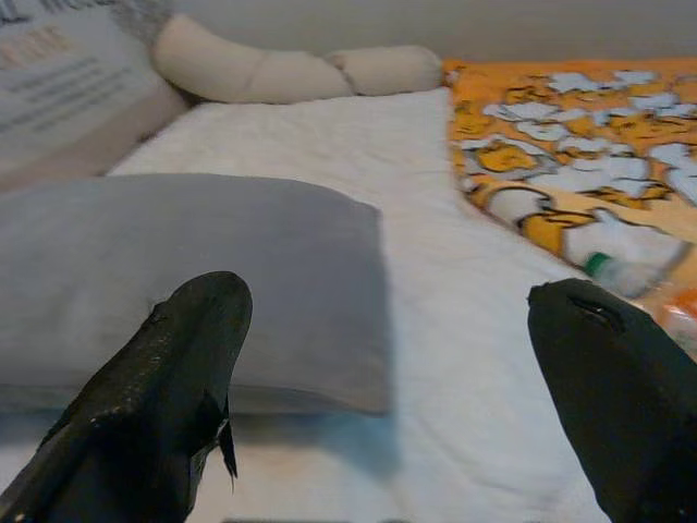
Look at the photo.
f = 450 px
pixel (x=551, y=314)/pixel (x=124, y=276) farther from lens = pixel (x=124, y=276)
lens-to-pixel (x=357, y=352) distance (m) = 0.282
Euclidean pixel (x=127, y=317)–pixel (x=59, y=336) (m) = 0.043
